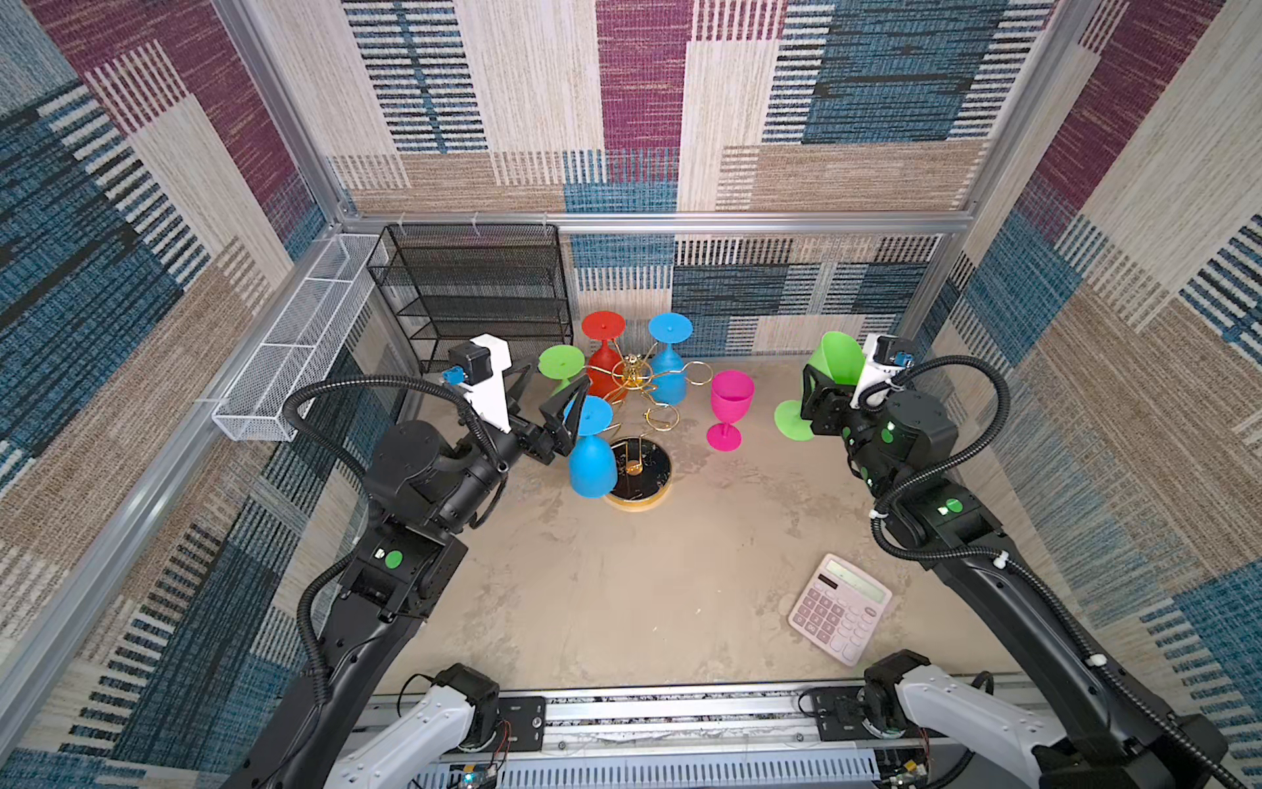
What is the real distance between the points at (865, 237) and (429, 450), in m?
0.964
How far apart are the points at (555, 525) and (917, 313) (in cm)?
93.4
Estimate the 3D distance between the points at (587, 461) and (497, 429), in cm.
30.9
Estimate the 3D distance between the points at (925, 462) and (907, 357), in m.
0.122
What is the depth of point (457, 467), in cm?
44.5
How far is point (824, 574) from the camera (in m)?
0.864
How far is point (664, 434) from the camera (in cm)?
109.4
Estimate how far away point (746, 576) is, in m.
0.895
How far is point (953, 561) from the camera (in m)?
0.485
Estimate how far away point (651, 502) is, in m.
0.992
